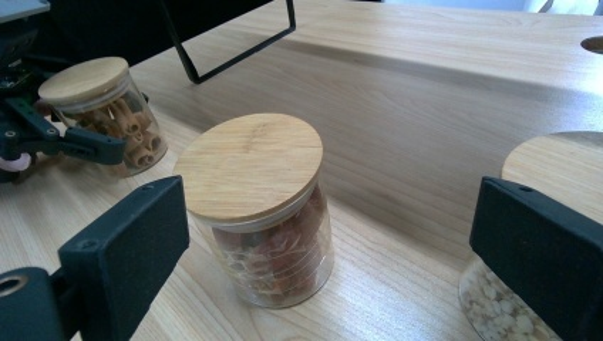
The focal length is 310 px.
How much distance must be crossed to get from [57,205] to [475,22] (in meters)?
0.499

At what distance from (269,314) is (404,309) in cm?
6.3

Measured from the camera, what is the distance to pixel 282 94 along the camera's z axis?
32.0 centimetres

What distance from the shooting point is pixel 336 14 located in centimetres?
52.4

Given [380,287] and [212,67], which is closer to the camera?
[380,287]

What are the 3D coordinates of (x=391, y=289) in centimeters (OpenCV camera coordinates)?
(4.3, 5.7, 14.8)

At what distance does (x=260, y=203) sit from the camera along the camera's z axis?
3.85 inches

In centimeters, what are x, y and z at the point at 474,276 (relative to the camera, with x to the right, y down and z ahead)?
(6.9, 4.2, 12.2)

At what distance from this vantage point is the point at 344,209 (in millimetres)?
190

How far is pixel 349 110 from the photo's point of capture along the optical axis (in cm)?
27.8

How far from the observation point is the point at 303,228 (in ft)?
0.382

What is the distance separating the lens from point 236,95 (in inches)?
13.16

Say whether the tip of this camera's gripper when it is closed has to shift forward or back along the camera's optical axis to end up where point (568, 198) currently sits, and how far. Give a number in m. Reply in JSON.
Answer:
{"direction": "back", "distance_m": 0.025}

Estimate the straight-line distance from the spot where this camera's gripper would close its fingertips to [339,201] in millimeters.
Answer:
86

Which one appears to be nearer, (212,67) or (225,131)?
(225,131)

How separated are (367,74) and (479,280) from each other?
0.840ft

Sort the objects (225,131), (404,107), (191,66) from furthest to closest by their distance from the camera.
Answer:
1. (191,66)
2. (404,107)
3. (225,131)

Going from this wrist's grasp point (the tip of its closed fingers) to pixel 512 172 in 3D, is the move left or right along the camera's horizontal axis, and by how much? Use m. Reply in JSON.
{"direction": "right", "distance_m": 0.057}

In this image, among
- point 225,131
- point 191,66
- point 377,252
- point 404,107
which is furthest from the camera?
point 191,66

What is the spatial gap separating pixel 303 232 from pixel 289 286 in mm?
33

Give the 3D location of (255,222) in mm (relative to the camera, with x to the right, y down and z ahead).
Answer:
(-14, 16, 97)

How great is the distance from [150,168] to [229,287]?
0.470 feet

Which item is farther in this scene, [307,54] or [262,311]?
[307,54]

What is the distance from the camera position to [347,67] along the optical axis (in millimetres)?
348

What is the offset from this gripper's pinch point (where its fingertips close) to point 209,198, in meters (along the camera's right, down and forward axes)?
(-0.039, 0.003, -0.010)

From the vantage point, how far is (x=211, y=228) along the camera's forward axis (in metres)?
0.102

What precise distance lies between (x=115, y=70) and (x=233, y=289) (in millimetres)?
179
